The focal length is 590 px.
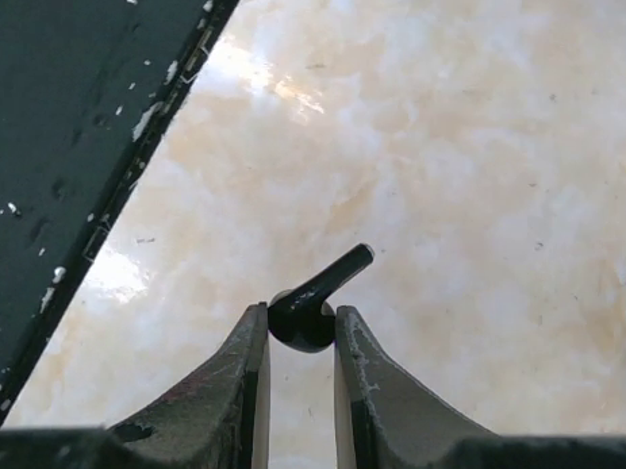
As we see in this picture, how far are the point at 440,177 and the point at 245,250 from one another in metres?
0.073

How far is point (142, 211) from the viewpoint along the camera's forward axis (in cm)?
19.7

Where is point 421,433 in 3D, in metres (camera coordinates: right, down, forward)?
(0.014, 0.025, 0.074)

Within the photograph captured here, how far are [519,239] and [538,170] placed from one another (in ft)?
0.084

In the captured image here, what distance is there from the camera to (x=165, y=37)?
0.612 ft

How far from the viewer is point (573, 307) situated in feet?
0.718

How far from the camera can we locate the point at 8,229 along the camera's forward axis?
7.50 inches

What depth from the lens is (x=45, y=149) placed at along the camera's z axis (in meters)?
0.188

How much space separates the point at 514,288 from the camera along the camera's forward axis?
0.705 ft

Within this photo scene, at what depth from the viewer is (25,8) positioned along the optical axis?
0.179 meters

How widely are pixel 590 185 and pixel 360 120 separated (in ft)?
0.290

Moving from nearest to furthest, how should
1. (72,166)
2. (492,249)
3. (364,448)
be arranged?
(364,448) < (72,166) < (492,249)

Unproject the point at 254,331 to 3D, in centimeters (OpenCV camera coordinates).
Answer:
(-1.2, 2.0, 12.2)

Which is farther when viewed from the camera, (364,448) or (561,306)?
(561,306)

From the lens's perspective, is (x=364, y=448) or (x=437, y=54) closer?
(x=364, y=448)

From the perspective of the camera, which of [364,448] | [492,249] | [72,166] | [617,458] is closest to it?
[617,458]

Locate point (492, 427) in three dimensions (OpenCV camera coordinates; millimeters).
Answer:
(70, 75, 224)

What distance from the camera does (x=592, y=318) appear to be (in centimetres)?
22.0

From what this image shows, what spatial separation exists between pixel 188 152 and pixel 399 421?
0.137 meters

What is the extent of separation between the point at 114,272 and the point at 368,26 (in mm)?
118

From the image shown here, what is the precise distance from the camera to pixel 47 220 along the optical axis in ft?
0.630

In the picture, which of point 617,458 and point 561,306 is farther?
point 561,306

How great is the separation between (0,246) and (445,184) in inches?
5.94
